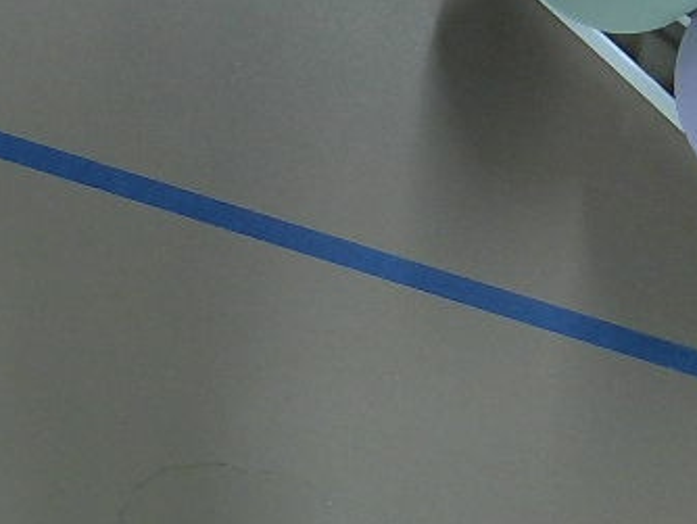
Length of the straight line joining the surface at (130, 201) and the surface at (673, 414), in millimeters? 225 mm
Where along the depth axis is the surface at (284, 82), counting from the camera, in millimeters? 371 mm
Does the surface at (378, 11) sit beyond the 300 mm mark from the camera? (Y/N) Y
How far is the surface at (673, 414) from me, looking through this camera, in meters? 0.385 m
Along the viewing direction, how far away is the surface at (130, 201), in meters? 0.366 m
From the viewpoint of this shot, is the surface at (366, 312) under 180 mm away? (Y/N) N
